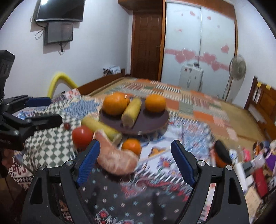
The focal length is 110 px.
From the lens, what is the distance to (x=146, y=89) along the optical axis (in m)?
1.07

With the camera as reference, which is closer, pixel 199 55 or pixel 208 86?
pixel 199 55

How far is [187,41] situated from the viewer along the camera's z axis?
1472 mm

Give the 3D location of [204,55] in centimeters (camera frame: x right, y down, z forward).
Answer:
(130.2, -111.0, 144.1)

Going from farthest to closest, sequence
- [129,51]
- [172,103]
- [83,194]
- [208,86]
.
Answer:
[129,51] > [208,86] > [172,103] > [83,194]

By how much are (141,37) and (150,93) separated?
2.23 metres

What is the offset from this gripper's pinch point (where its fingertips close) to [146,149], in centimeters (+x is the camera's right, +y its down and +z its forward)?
(2.4, 3.6, 8.5)

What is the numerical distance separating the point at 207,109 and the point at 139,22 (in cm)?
271.2

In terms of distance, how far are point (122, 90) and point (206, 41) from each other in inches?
72.70

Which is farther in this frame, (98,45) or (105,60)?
(105,60)

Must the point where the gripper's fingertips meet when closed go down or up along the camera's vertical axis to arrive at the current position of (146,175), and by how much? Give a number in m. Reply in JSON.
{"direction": "down", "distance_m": 0.069}

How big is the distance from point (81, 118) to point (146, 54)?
106.28 inches

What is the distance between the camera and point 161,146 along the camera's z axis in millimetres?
222

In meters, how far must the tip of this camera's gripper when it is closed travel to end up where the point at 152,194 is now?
0.09

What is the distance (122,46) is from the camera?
2224mm

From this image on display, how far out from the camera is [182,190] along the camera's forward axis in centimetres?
13.2

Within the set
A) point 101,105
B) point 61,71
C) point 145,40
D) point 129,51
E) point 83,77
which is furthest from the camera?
point 129,51

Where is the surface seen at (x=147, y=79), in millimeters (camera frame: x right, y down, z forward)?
(342, -962, 2782)

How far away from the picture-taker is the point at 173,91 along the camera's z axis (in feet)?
3.47

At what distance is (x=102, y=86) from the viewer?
1073 mm

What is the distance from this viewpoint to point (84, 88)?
82.8 cm

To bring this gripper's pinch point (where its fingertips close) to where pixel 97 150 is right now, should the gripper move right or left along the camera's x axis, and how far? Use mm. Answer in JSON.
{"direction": "left", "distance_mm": 41}

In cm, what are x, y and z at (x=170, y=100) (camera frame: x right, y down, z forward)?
(30.9, -12.4, 88.4)

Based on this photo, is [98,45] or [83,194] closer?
[83,194]

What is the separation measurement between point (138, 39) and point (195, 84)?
1910 millimetres

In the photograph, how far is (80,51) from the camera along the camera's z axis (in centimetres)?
124.3

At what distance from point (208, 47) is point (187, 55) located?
496 mm
